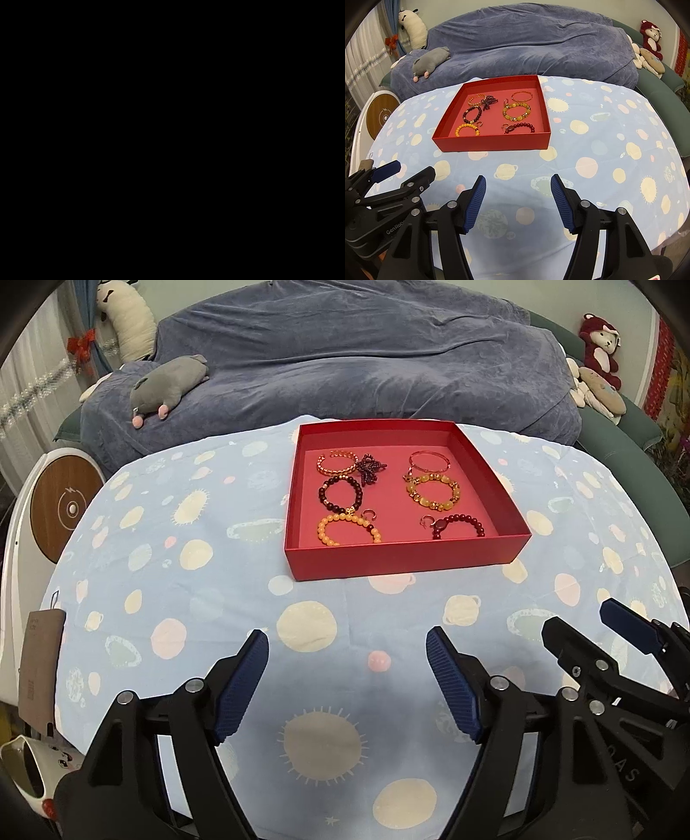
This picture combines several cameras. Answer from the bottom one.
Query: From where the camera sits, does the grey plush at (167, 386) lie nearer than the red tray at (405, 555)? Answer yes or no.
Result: no
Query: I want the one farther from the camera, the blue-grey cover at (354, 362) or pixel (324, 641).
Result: blue-grey cover at (354, 362)
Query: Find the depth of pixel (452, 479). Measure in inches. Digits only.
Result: 13.4
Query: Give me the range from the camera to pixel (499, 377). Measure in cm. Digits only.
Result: 77.3
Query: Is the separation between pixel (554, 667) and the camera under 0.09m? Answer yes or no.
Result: no
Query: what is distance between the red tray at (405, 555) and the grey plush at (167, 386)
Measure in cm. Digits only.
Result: 109.1
